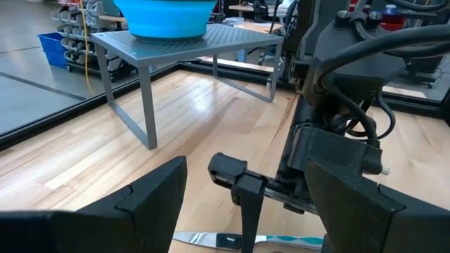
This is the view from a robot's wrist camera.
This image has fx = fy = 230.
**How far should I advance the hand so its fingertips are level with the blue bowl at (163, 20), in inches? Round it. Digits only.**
11

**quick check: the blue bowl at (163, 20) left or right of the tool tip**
left

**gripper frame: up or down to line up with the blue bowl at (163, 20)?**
up

